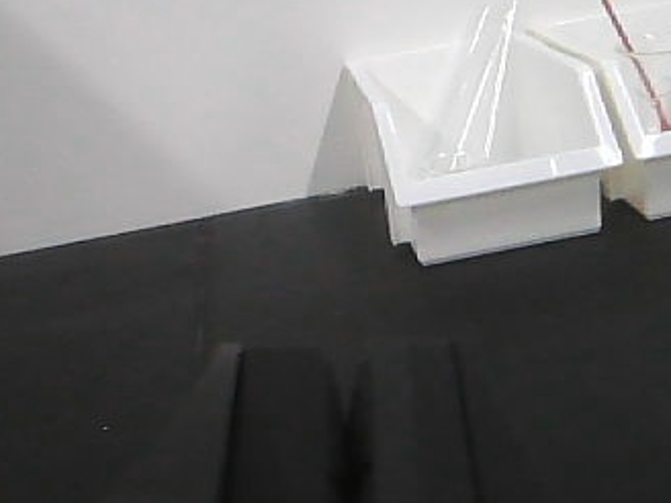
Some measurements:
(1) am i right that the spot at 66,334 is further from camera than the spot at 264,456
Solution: yes
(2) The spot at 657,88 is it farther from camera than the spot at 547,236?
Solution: yes
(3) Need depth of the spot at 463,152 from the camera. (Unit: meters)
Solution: 0.857
